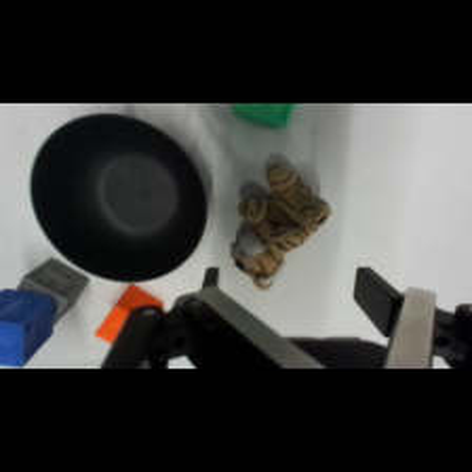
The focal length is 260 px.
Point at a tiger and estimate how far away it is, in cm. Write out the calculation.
Position in the image: (277, 222)
Opposite edges: (235, 263), (304, 183)
Span in the image = sqrt((304 - 235)**2 + (263 - 183)**2) = 106 px
Actual span ~ 11.9 cm
Distance from the camera = focal length * actual span / span in the image = 260 * 11.9 / 106 = 29.2 cm
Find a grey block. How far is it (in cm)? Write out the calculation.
Position in the image: (55, 283)
Opposite edges: (37, 269), (72, 302)
Span in the image = sqrt((72 - 37)**2 + (302 - 269)**2) = 48 px
Actual span ~ 6.2 cm
Distance from the camera = focal length * actual span / span in the image = 260 * 6.2 / 48 = 33.6 cm
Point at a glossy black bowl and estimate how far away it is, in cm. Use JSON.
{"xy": [119, 197], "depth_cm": 31.0}
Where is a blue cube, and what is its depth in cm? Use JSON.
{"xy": [22, 321], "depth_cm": 25.9}
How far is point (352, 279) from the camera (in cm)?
35.6
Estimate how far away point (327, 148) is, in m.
0.298
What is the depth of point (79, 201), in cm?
29.2
